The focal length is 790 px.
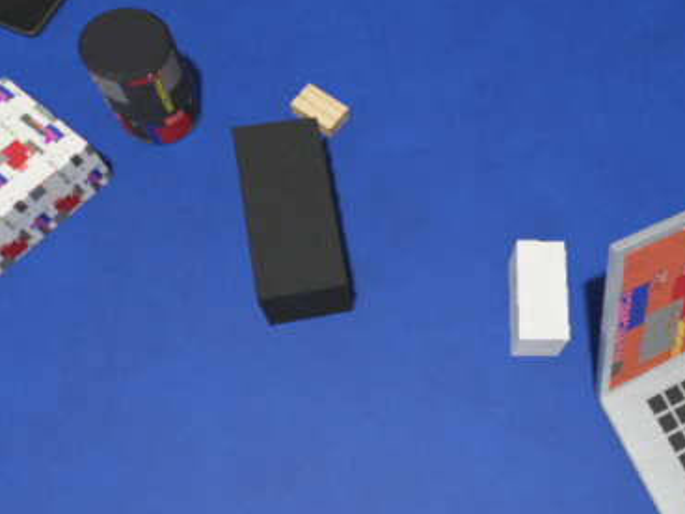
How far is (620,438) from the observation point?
0.667m

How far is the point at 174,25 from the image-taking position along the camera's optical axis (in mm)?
866

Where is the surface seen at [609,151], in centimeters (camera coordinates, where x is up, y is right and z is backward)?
(11.0, 27.5, -78.6)

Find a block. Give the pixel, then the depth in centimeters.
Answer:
(322, 108), 80.2 centimeters

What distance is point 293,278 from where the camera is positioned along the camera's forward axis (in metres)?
0.678

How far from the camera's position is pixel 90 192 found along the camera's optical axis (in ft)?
2.603

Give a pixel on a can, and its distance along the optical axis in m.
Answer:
(140, 73), 0.716 m

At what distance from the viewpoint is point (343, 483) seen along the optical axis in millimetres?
684

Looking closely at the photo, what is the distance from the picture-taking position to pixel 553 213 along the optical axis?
0.764m

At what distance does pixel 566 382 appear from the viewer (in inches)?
27.57

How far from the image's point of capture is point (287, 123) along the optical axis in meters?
0.733
